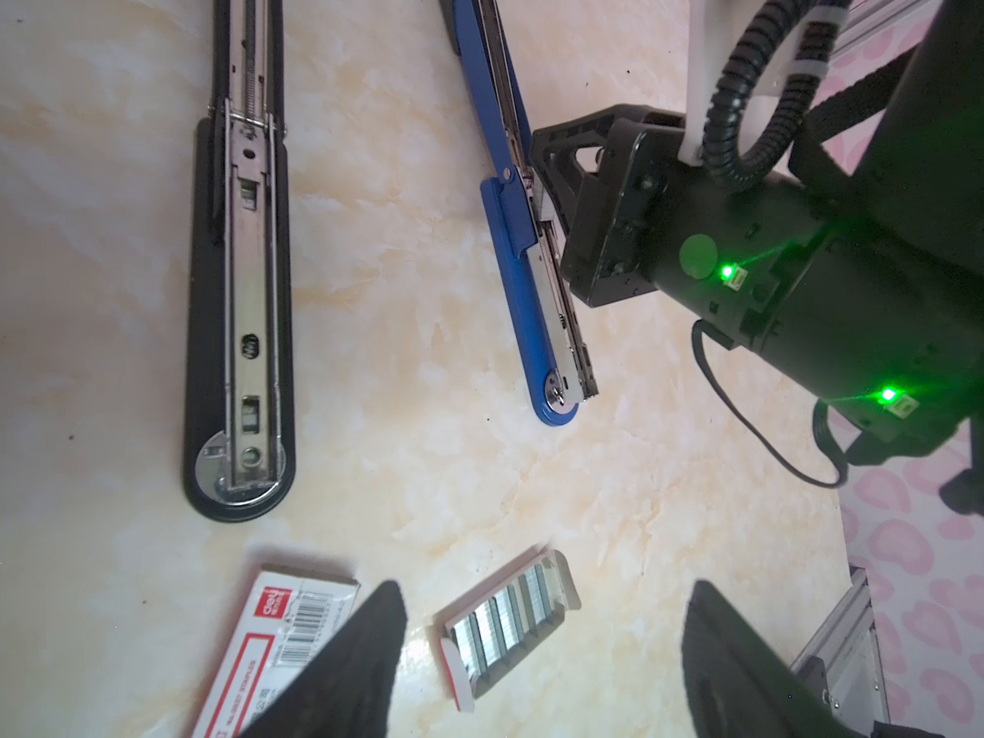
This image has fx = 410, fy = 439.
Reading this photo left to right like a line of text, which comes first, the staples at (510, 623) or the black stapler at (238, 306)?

The black stapler.

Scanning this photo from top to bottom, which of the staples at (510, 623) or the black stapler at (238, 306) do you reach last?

The staples.

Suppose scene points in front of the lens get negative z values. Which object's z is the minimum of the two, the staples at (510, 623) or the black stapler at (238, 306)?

The staples.

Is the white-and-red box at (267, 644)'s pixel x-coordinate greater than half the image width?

No.

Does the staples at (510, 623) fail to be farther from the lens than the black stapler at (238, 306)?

No.

